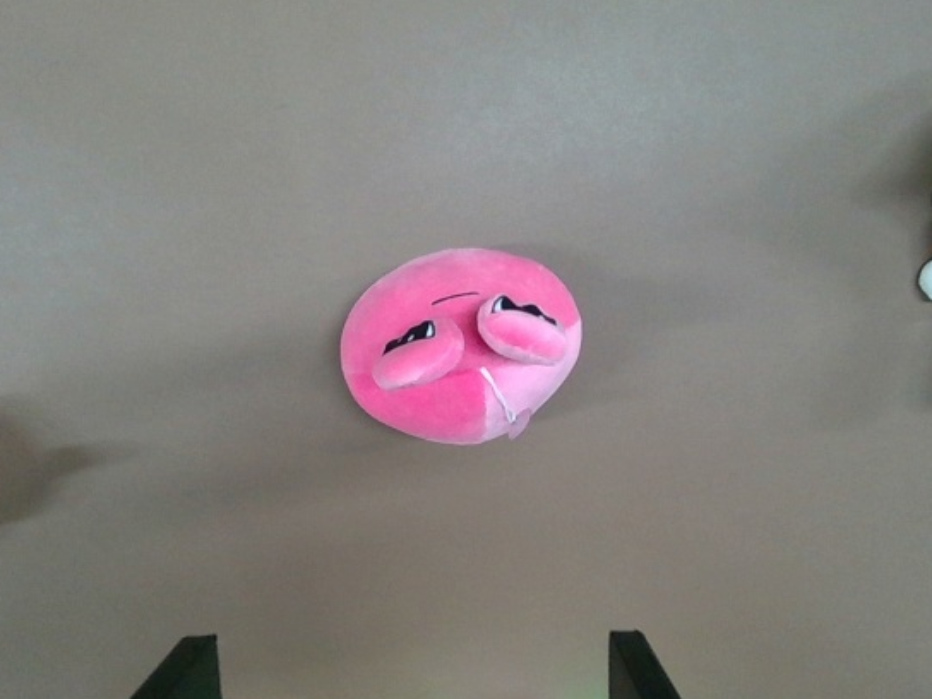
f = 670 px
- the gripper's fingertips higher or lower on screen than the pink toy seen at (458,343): lower
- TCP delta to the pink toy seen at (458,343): right: 0.5 inches; up: 2.7 inches; forward: 9.8 inches
